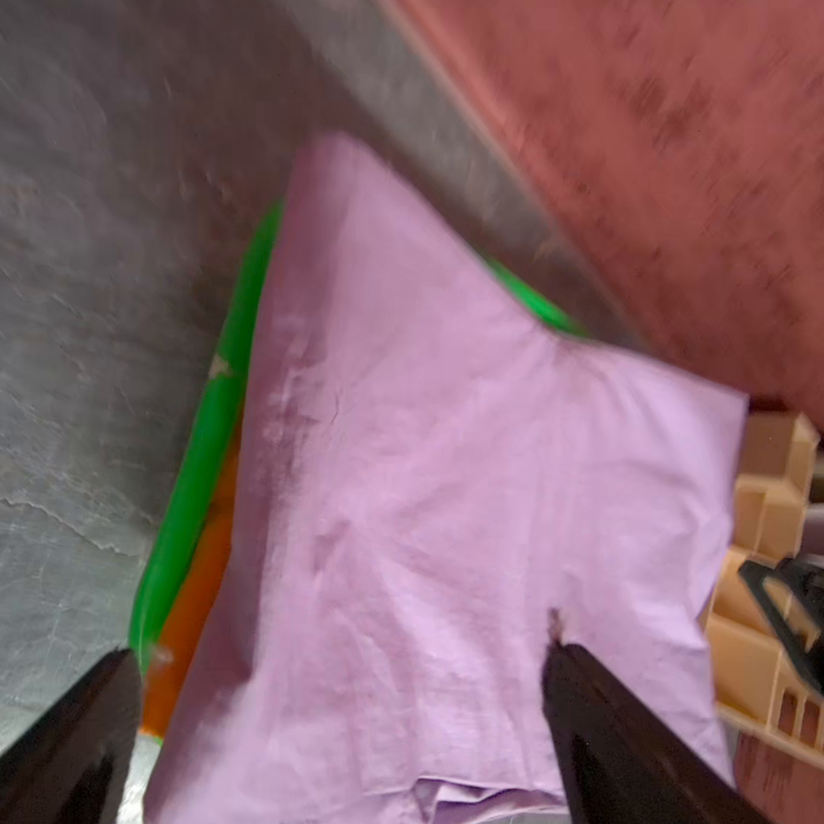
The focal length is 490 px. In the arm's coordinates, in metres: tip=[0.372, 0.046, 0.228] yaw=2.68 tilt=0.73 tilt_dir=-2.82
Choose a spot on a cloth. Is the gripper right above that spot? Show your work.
Cloth: at (487, 471)
Spot straight below the gripper: (183, 532)
Error right in the image ≈ 0.138 m
Error up in the image ≈ 0.017 m
Image right, in the arm's axes = (cos(yaw), sin(yaw)) = (cos(2.68), sin(2.68)) = (-0.895, 0.445)
Image up, in the arm's axes = (-sin(yaw), cos(yaw)) = (-0.445, -0.895)
Move = error right × image right + error up × image up = 0.138 × (-0.895, 0.445) + 0.017 × (-0.445, -0.895) = (-0.131, 0.046) m
New position = tip + move = (0.372, 0.046) + (-0.131, 0.046) = (0.241, 0.092) m
Distance to move = √((-0.131)² + 0.046²) = 0.139 m
Lined up (within 0.02 m)? 0.139 ≥ 0.02, so no
